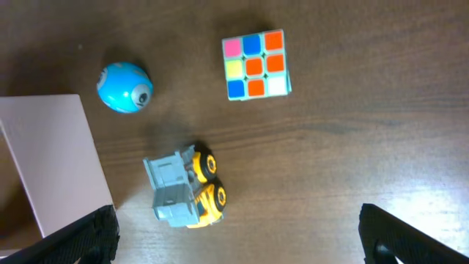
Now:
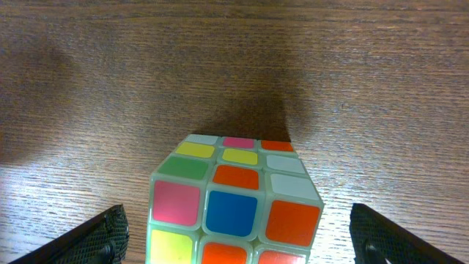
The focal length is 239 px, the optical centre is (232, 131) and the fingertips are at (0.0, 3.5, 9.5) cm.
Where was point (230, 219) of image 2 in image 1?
[252, 47]
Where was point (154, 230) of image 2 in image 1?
[227, 63]
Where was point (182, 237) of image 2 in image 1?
[237, 61]
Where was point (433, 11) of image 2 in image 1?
out of view
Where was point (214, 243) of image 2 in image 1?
[249, 60]
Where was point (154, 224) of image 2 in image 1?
[226, 60]
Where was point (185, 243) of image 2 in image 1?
[239, 64]
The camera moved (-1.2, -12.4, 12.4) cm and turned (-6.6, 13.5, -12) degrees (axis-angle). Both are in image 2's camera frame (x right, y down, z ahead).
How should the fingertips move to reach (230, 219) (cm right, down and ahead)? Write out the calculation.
Same point in image 1: (252, 47)
Lens distortion: small
Without the rotation = (252, 47) rotated by (6.6, -13.5, 12) degrees = (216, 15)
Disparity in y = 15 - 219 = -204 px
Pixels from centre = 15 - 131 = -116 px
Depth = (focal length × move down - pixels from centre × move ahead) / disparity = (239 × (-12.4) - (-116) × 12.4) / (-204) = (-2963.6 - (-1438.4)) / (-204) = -1525.2 / (-204) = 7.5 cm
Right of the camera = (x - centre x) × depth / focal length = (230 - 232) × 7.5 / 239 = -0.1 cm
Down from the camera = (y - centre y) × depth / focal length = (219 - 131) × 7.5 / 239 = 2.8 cm
Offset = (right, down, depth) - fingertips = (-0.1, 2.8, 7.5) - (0.0, 3.5, 9.5) = (-0.1, -0.7, -2.0) cm
Between the fingers? maybe
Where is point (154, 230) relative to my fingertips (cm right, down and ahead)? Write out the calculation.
Same point in image 1: (227, 63)
Lens distortion: small
Without the rotation = (227, 63) rotated by (6.6, -13.5, 12) degrees = (187, 24)
Disparity in y = 24 - 230 = -206 px
Pixels from centre = 24 - 131 = -107 px
Depth = (focal length × move down - pixels from centre × move ahead) / disparity = (239 × (-12.4) - (-107) × 12.4) / (-206) = (-2963.6 - (-1326.8)) / (-206) = -1636.8 / (-206) = 7.9 cm
Right of the camera = (x - centre x) × depth / focal length = (154 - 232) × 7.9 / 239 = -2.6 cm
Down from the camera = (y - centre y) × depth / focal length = (230 - 131) × 7.9 / 239 = 3.3 cm
Offset = (right, down, depth) - fingertips = (-2.6, 3.3, 7.9) - (0.0, 3.5, 9.5) = (-2.6, -0.2, -1.6) cm
Between the fingers? maybe
